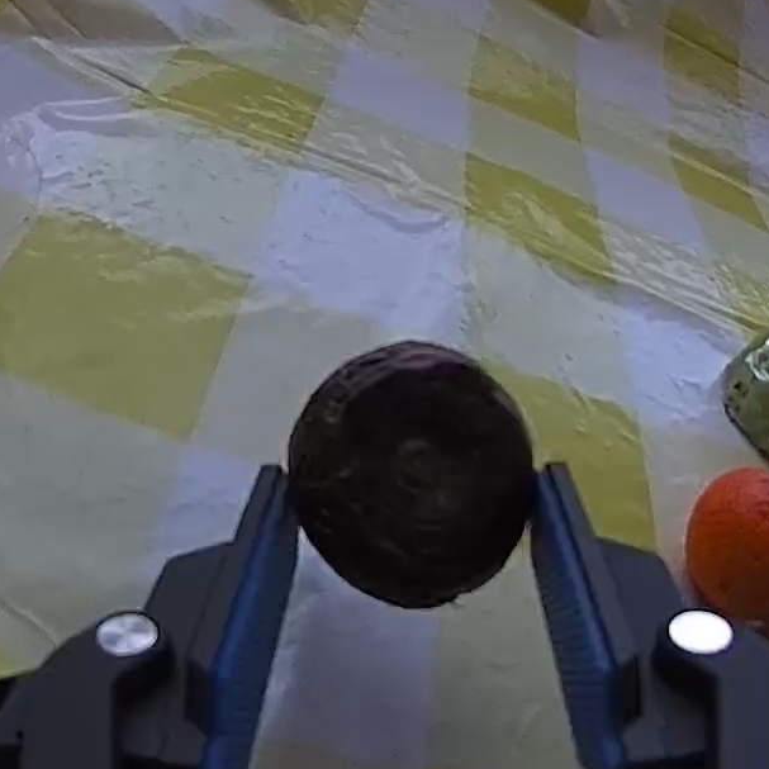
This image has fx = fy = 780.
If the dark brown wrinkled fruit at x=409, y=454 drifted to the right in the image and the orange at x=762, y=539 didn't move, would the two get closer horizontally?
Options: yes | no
yes

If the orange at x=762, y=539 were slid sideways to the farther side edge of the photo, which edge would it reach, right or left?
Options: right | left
left

